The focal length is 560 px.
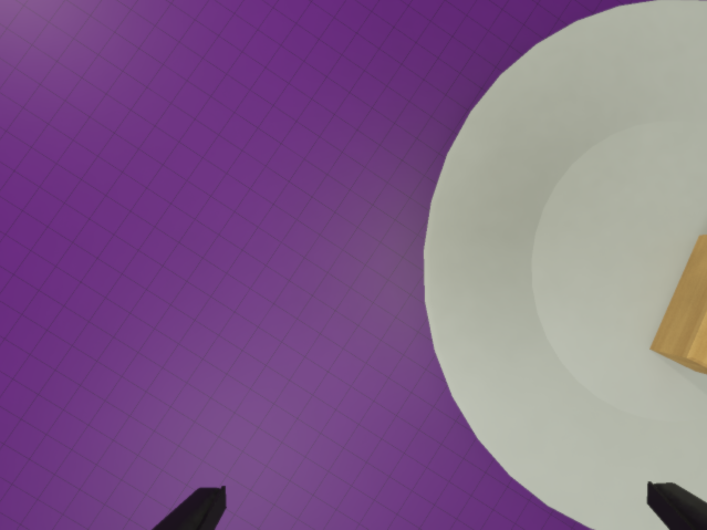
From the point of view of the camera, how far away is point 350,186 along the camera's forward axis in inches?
10.39

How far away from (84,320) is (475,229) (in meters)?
0.181

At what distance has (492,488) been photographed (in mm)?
263

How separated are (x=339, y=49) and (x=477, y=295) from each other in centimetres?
13.4

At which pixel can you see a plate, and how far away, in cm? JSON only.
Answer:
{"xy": [611, 243], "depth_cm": 26.3}

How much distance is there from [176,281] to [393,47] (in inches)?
5.92

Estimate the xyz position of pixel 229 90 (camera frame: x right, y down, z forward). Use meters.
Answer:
(-0.057, -0.081, 0.263)

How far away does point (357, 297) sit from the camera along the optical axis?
0.263m

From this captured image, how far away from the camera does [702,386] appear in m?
0.263

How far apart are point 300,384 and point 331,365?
1.7cm

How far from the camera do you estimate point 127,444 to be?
0.849 feet

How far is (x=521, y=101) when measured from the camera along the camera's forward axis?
0.253 m

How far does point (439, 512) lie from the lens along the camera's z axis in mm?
262

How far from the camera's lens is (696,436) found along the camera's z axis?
0.854 ft

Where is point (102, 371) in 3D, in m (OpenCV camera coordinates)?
(-0.113, 0.048, 0.259)
